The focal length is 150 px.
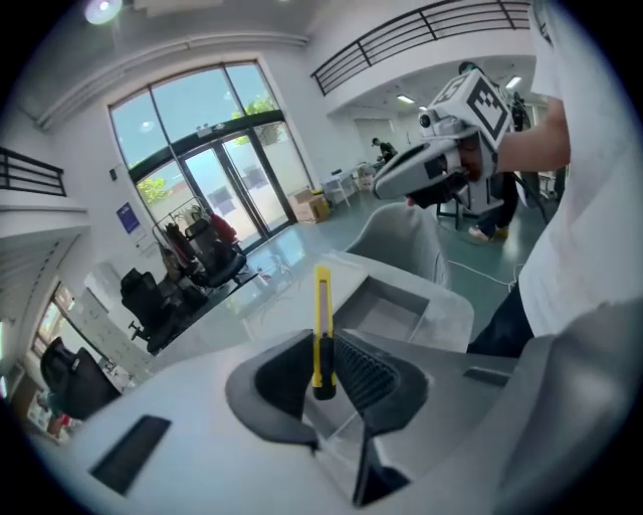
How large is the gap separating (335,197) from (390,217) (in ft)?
11.048

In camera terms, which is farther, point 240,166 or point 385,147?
point 385,147

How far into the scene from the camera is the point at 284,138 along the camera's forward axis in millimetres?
3154

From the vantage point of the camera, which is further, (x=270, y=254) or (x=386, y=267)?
(x=270, y=254)

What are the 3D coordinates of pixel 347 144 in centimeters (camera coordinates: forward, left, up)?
(380.0, -74.6, 325.9)

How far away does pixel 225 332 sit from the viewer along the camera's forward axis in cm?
39.3

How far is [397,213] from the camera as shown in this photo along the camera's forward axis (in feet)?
1.703

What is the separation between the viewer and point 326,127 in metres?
3.286

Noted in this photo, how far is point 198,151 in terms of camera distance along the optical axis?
207.8 centimetres

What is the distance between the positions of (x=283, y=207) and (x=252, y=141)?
5.554 feet

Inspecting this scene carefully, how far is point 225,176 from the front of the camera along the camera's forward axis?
100.57 inches

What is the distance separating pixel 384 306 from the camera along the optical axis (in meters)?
0.278

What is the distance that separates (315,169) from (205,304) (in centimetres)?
371.3

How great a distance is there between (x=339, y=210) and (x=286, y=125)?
258.5 cm

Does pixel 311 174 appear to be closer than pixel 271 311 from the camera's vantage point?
No

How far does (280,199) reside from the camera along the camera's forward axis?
3.419m

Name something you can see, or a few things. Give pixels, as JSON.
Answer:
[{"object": "yellow utility knife", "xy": [322, 325]}]

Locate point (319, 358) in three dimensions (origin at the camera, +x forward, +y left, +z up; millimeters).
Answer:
(92, 1, -70)
